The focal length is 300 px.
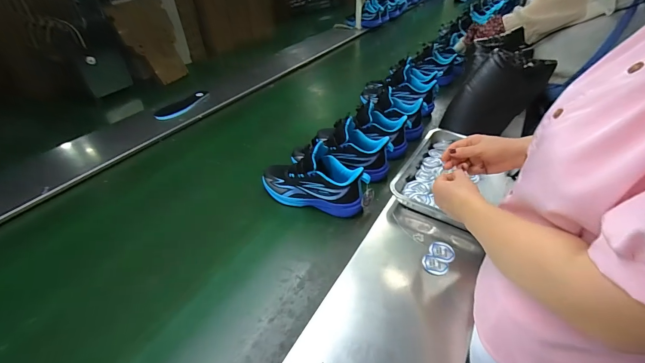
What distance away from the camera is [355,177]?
0.669 meters

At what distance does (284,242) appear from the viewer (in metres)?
0.699

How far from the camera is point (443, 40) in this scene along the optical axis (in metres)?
1.357

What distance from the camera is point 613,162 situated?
25.6cm

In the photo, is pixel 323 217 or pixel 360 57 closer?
pixel 323 217

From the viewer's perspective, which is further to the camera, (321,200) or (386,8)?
(386,8)

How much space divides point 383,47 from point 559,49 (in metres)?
1.060

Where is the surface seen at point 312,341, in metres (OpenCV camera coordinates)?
(-0.016, 0.256, 0.487)

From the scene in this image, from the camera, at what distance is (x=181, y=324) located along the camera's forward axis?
60.8 cm

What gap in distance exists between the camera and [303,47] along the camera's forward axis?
212.6cm

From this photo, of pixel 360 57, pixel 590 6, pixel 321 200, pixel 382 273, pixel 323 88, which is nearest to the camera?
pixel 382 273

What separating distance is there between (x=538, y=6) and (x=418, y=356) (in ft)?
3.512

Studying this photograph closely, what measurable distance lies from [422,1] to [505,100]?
6.871 ft

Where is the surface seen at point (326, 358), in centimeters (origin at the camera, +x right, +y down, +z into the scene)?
(0.6, 27.3, 46.7)

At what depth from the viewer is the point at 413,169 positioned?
798mm

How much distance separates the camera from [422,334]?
505 mm

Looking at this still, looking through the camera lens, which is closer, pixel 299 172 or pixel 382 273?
pixel 382 273

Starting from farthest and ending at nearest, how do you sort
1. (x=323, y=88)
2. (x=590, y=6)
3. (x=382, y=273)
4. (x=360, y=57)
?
(x=323, y=88), (x=360, y=57), (x=590, y=6), (x=382, y=273)

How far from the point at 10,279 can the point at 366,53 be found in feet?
6.550

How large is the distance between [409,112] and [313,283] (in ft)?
1.927

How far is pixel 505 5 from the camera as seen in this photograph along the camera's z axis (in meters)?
1.878

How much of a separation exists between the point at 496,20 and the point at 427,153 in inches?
23.63

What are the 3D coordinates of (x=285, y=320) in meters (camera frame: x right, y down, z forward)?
(-0.065, 0.244, 0.533)
